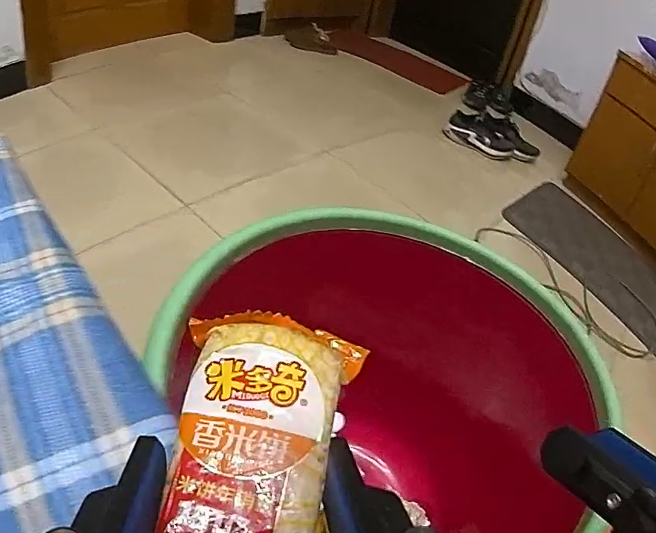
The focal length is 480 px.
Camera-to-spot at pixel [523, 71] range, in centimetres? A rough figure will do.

211 cm

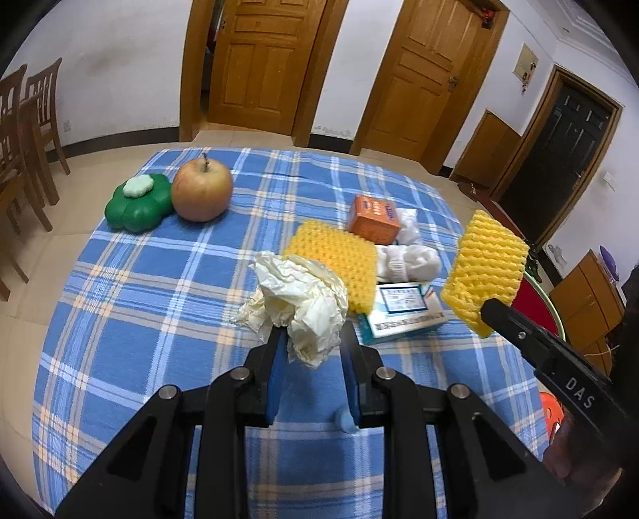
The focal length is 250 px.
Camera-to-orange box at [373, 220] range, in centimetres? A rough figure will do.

25 cm

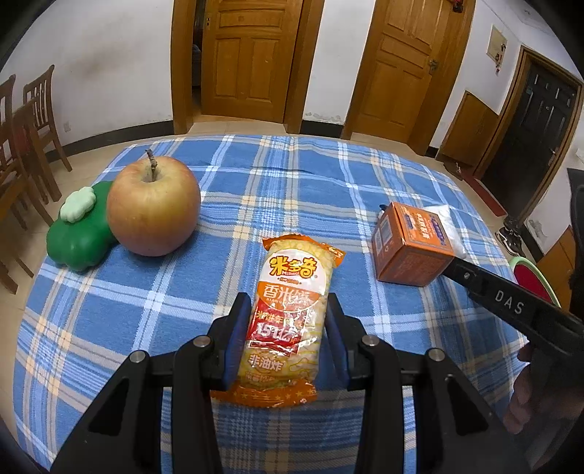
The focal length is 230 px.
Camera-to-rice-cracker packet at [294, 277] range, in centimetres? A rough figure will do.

11 cm

